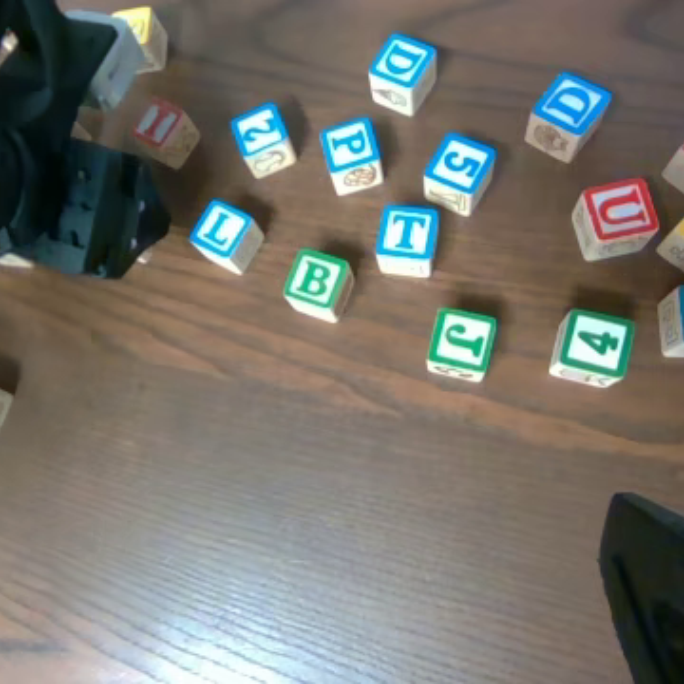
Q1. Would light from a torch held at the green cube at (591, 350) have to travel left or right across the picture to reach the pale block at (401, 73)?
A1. left

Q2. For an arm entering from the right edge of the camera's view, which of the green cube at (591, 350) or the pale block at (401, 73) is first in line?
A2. the green cube

